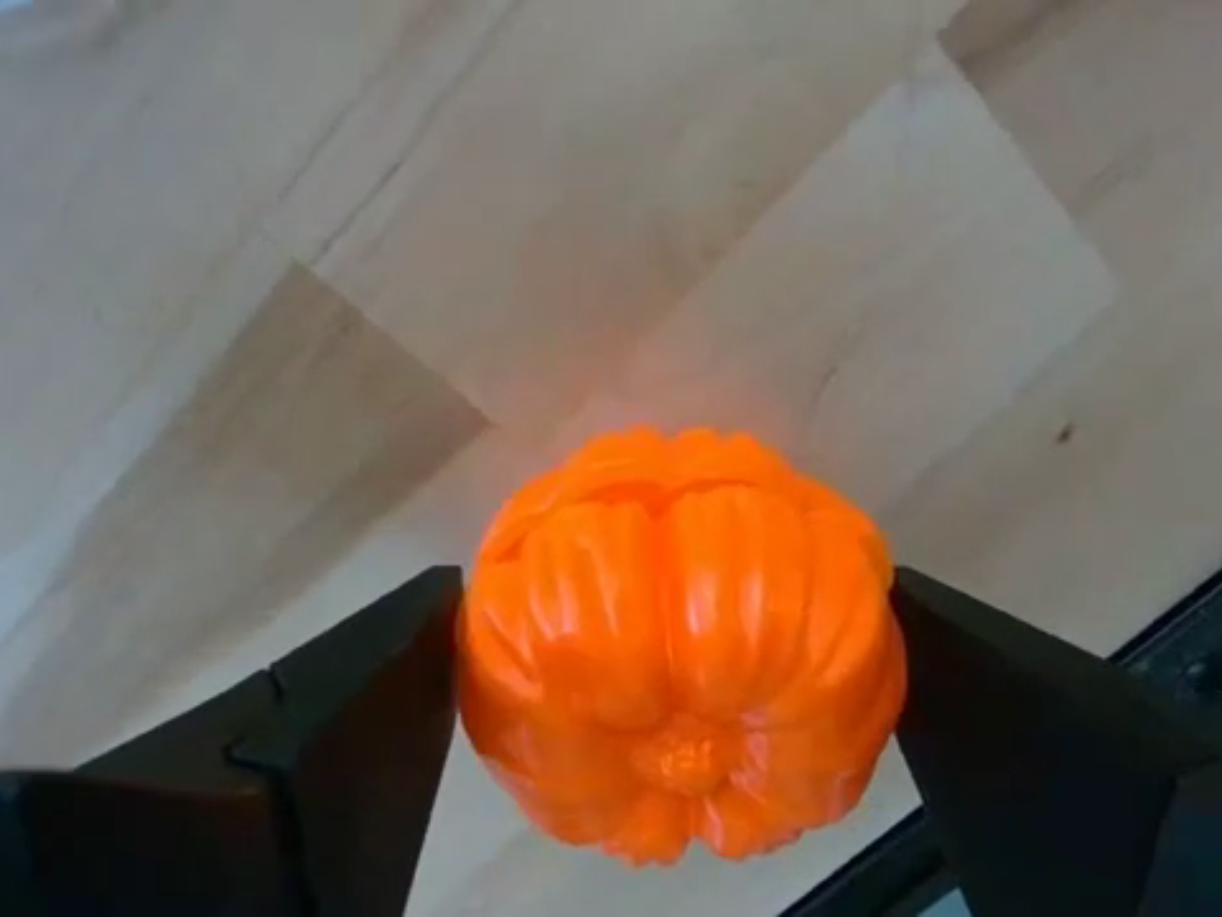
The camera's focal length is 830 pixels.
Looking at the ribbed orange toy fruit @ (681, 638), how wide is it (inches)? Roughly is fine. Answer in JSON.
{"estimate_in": 2}

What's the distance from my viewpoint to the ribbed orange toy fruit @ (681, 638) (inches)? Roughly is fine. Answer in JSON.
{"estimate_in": 3}

